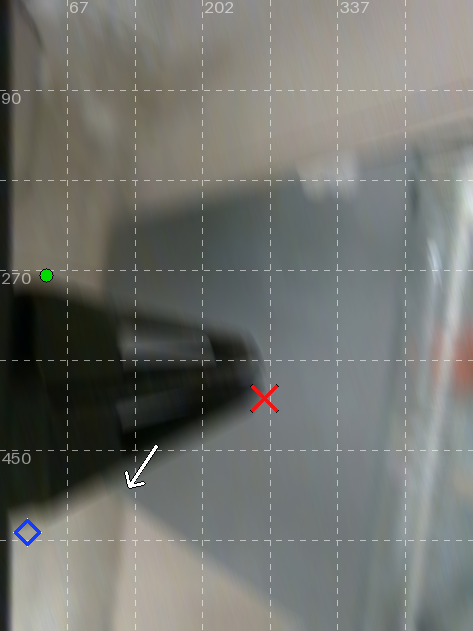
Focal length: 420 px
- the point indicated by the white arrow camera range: 869 millimeters
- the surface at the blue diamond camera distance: 888 millimeters
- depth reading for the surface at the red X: 612 millimeters
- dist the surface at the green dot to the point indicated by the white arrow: 473 millimeters
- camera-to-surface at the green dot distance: 893 millimeters
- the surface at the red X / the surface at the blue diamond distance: 664 millimeters
